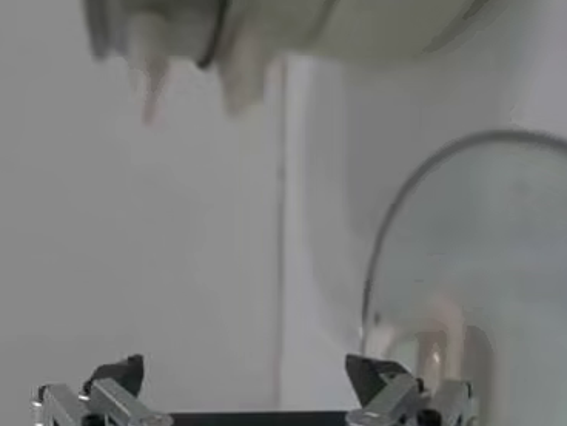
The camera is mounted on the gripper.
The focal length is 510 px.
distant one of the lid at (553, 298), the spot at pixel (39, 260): spot at pixel (39, 260)
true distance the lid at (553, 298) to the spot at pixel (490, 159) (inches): 3.3
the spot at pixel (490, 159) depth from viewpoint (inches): 11.8
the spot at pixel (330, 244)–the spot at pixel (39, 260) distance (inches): 13.7
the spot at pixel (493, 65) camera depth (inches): 11.8
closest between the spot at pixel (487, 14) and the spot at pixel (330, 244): spot at pixel (487, 14)
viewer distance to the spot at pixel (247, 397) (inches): 26.7
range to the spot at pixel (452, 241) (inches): 13.0
